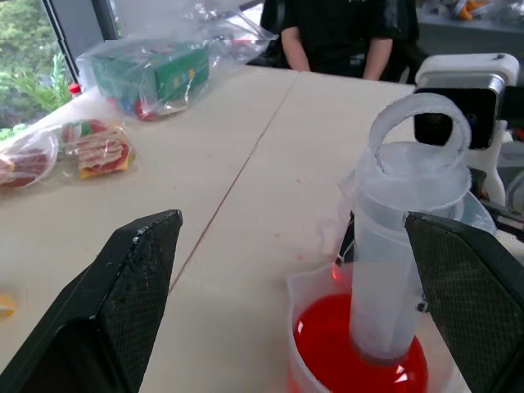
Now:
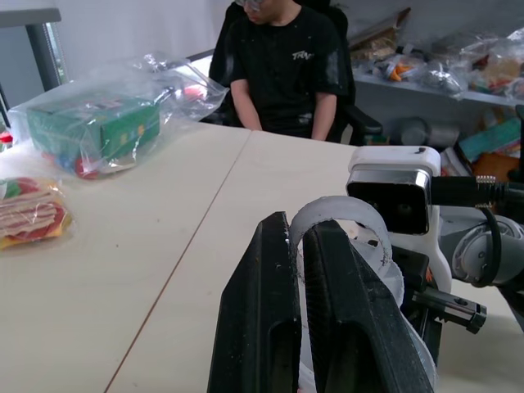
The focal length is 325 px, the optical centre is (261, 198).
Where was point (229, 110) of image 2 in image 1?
[278, 55]
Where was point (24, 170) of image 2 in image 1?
[93, 113]
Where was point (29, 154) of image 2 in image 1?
[95, 100]
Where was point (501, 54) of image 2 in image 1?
out of view
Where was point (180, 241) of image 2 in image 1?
[230, 175]
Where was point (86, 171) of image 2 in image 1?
[145, 113]
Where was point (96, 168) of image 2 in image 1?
[153, 110]
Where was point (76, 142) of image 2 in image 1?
[135, 85]
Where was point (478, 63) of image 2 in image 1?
out of view
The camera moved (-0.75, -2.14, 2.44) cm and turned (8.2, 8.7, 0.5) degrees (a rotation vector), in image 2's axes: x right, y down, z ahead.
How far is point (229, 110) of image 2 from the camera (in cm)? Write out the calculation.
Match in image 1: (278, 55)
Lens distortion: small
With the camera's turn undone = (278, 55) rotated by (-8.2, -8.7, -0.5) degrees = (228, 107)
Parallax in y = 107 - 110 = -3 px, too small to triangulate
Depth ≈ 107.1 cm
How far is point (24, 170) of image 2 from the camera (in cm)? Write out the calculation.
Match in image 1: (93, 113)
Lens distortion: small
With the camera's turn undone = (93, 113) rotated by (-8.2, -8.7, -0.5) degrees = (30, 157)
Parallax in y = 157 - 170 = -13 px
Pixels from centre = 157 - 198 = -41 px
Depth = (focal length × move down - pixels from centre × move ahead) / parallax = (325 × (-2.14) - (-41) × 2.44) / (-13) = (-695.5 - (-100.04)) / (-13) = -595.46 / (-13) = 45.8 cm
